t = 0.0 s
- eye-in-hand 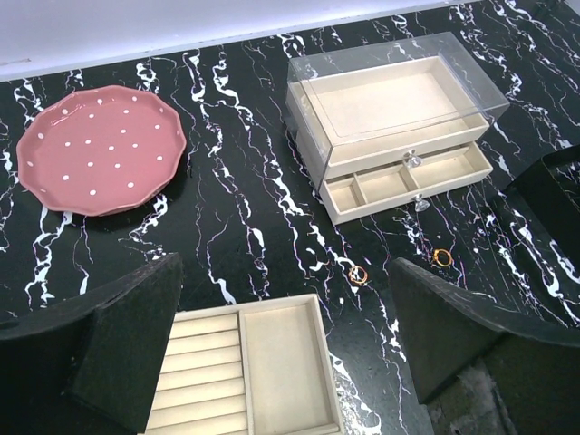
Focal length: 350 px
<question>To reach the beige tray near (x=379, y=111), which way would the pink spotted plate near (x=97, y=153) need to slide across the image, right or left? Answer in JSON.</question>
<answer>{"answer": "right"}</answer>
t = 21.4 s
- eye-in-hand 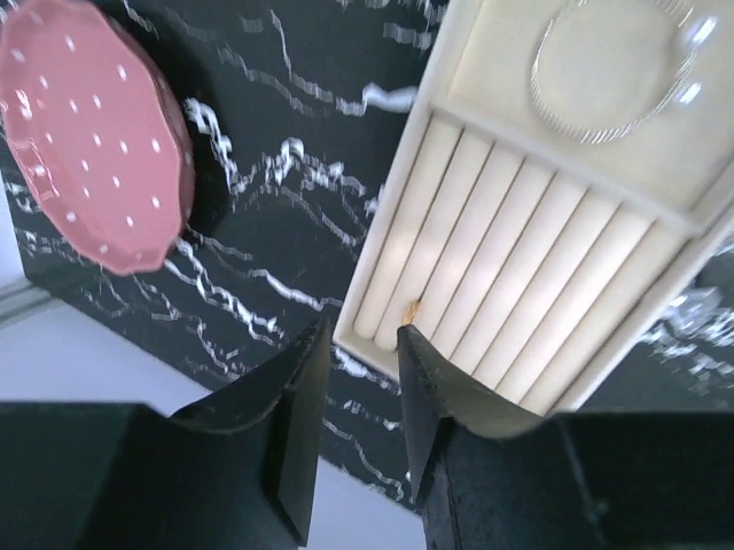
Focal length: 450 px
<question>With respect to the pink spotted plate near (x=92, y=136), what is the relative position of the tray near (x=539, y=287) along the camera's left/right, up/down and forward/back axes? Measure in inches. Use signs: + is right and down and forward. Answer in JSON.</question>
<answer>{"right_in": 11.4, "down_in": 4.4, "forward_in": -4.5}</answer>
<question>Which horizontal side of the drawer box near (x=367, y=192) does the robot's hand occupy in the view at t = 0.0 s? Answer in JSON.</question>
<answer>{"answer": "left"}</answer>
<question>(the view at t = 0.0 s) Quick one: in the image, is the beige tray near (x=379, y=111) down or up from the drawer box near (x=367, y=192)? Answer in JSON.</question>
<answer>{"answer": "up"}</answer>
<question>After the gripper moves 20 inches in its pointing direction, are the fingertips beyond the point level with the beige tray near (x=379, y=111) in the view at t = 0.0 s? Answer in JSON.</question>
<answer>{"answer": true}</answer>
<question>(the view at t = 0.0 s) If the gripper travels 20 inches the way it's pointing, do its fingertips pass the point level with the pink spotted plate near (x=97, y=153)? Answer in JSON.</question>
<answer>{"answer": true}</answer>
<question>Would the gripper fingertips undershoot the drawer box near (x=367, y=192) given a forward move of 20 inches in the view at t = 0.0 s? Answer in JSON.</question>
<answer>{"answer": false}</answer>
